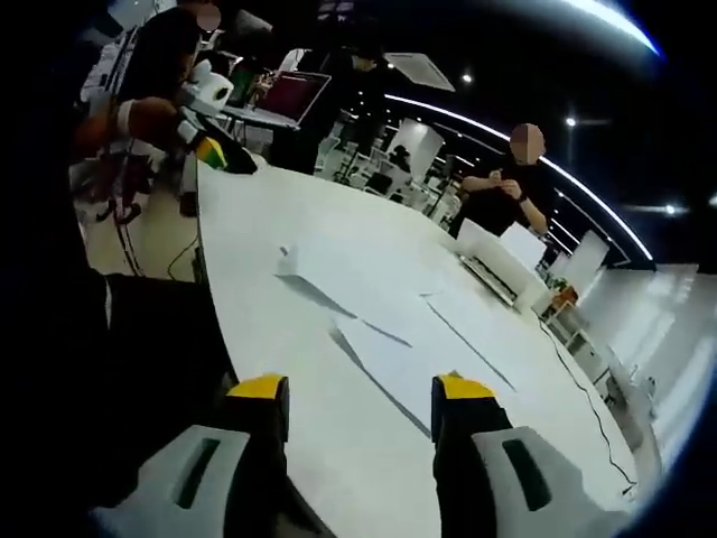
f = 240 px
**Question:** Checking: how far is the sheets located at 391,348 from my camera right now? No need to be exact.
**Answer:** I'd say 27 centimetres.

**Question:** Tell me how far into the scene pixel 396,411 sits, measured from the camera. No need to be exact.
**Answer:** The depth is 20 centimetres.

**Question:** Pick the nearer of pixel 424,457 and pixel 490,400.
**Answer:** That would be pixel 490,400.

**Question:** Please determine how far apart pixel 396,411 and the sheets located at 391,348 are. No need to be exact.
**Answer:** My estimate is 9 centimetres.

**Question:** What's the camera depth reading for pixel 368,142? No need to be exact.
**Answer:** It's roughly 446 centimetres from the lens.

